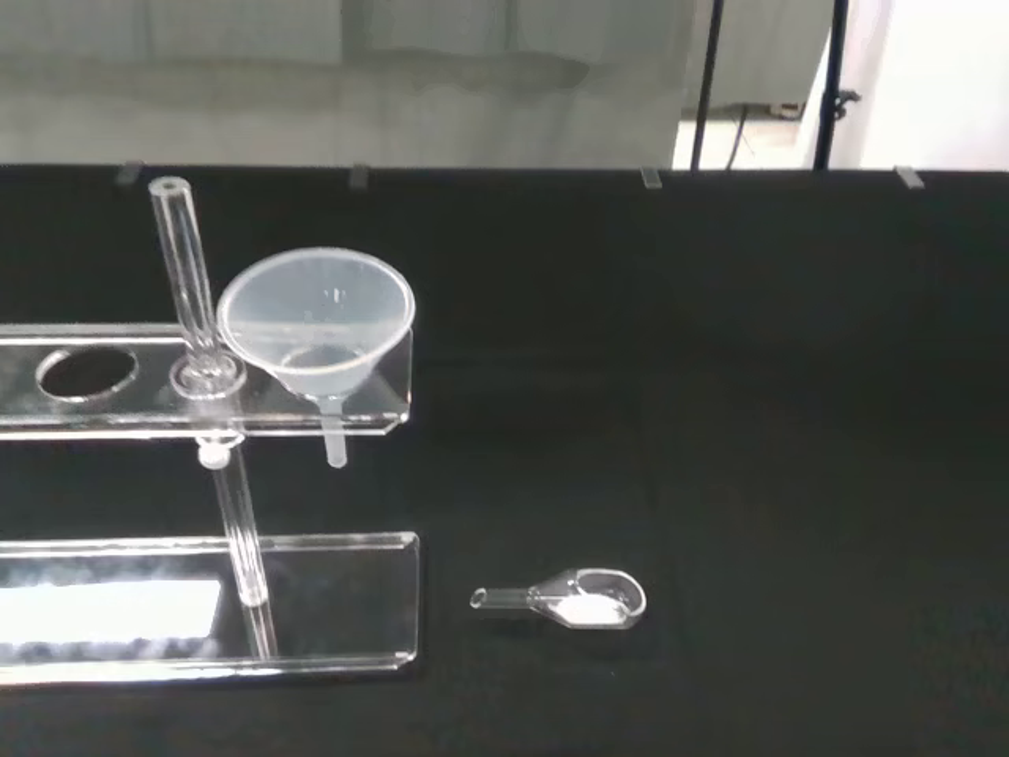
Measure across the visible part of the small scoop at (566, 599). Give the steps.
Real size ≈ 10.7 cm
Endpoints: (470, 599), (645, 599)
Apparent size = 645 − 470 = 175 px
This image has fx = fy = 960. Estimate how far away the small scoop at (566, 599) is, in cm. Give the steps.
Depth = focal length × real size ÷ apparent size = 960 × 10.7 ÷ 175 = 58.7 cm
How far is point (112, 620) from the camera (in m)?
0.576
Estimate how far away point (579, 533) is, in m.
0.645
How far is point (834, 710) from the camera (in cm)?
55.4
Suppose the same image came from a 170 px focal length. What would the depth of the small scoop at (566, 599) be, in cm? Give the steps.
Depth = focal length × real size ÷ apparent size = 170 × 10.7 ÷ 175 = 10.4 cm
